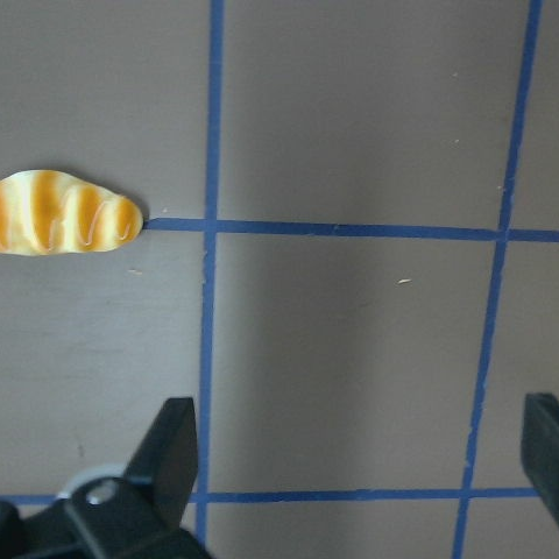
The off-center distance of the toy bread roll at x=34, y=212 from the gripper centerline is 21 centimeters to the left.
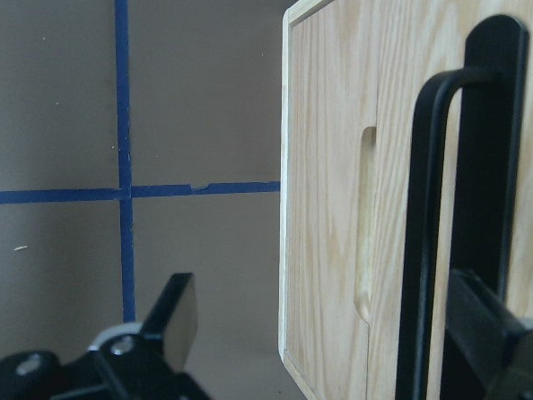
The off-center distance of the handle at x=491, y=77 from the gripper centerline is 7 centimeters to the right.
